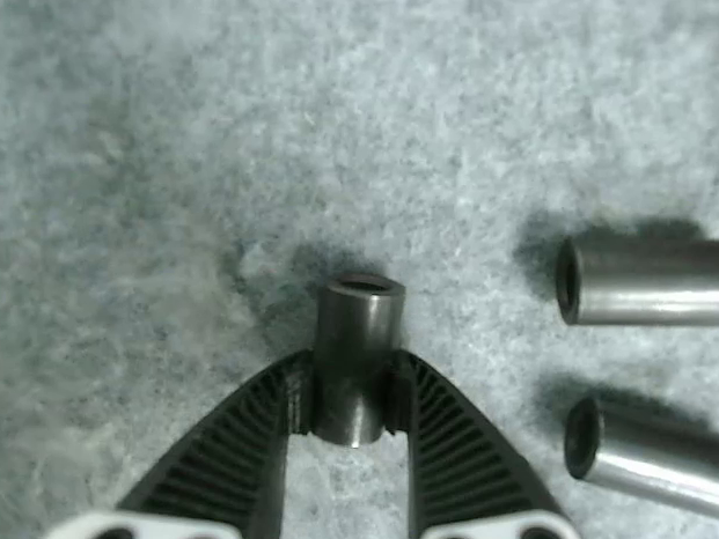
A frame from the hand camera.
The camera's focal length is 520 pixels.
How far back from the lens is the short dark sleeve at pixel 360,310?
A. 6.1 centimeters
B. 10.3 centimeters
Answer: B.
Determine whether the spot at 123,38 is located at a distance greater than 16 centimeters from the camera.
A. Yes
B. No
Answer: B.
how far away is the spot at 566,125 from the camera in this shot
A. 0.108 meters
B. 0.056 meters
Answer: A.
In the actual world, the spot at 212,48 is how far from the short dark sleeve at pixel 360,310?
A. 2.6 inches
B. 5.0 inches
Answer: A.
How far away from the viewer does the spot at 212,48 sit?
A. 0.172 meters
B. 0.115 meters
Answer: B.
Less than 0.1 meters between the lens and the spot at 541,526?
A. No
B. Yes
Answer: B.
